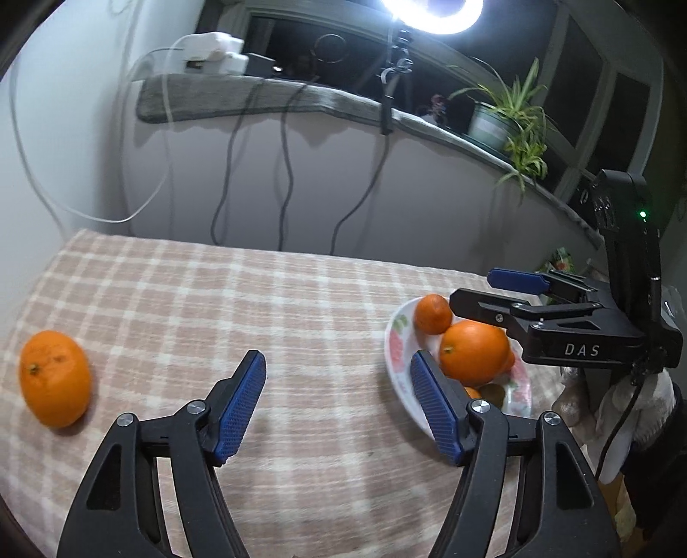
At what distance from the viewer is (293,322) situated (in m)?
0.242

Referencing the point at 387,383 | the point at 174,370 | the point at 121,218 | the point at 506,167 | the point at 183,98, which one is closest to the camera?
the point at 174,370

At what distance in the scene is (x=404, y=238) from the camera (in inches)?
22.00

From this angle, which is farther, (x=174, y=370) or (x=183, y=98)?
(x=183, y=98)

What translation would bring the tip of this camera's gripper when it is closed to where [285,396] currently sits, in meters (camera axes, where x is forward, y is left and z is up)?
(0.056, 0.040, -0.050)

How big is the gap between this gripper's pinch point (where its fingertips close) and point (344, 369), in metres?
0.098

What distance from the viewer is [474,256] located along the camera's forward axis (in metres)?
0.636

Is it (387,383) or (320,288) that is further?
(320,288)

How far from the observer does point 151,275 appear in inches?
8.82

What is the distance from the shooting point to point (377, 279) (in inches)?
12.85

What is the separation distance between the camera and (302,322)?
245mm

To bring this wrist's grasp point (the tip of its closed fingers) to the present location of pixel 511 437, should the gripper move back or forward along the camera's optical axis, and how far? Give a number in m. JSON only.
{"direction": "back", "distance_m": 0.074}

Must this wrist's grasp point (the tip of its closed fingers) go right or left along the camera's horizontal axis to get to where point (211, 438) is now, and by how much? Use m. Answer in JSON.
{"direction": "left", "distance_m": 0.038}

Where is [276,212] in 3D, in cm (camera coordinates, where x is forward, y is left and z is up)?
(46.5, 11.4, 13.5)

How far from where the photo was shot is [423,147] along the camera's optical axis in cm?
41.7

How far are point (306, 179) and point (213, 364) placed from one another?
1.154ft

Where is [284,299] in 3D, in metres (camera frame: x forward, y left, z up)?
(0.258, 0.053, -0.014)

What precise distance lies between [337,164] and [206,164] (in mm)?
227

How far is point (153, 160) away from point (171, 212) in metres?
0.110

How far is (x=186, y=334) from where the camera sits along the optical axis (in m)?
0.196

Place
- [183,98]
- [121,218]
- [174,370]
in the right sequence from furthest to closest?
[121,218], [183,98], [174,370]

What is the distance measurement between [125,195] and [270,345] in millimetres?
434

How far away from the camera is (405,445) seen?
17.8 cm

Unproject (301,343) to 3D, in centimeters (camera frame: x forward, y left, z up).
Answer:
(22.8, 3.3, -5.1)

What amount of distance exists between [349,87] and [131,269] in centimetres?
48.9

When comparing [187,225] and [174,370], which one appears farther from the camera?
[187,225]

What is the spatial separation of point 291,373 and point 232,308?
0.274 ft
